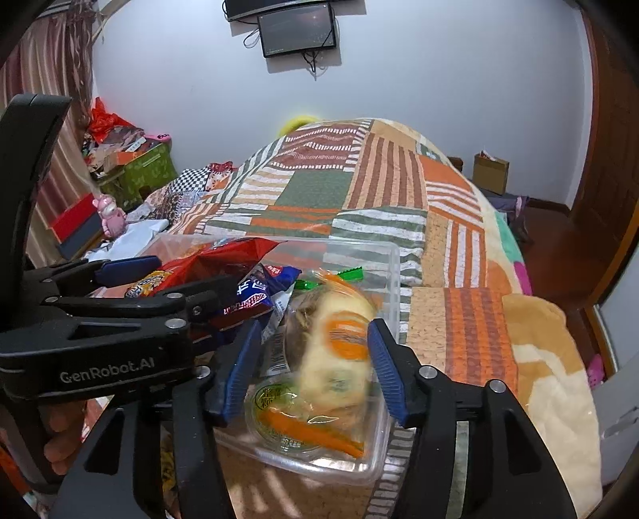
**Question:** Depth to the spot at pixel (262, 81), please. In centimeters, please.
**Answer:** It's roughly 110.9 centimeters from the lens.

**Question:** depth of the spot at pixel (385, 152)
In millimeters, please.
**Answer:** Close to 443 millimeters.

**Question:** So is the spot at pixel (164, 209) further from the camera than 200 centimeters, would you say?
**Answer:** Nope

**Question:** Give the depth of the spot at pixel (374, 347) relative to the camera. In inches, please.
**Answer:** About 4.1 inches from the camera.

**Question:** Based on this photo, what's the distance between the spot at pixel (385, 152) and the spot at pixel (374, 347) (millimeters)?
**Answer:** Close to 445 millimeters.

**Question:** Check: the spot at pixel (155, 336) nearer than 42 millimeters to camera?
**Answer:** Nope

